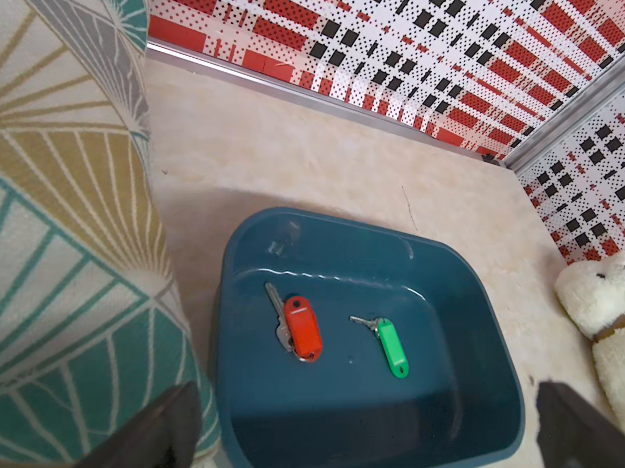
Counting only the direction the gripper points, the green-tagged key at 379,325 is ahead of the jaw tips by 18.4 cm.
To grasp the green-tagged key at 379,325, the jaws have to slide right.
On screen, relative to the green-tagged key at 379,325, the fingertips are lower.
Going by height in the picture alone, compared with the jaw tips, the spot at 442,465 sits lower.
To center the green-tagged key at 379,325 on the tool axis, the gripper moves 1.3 cm to the right and 15.9 cm down.
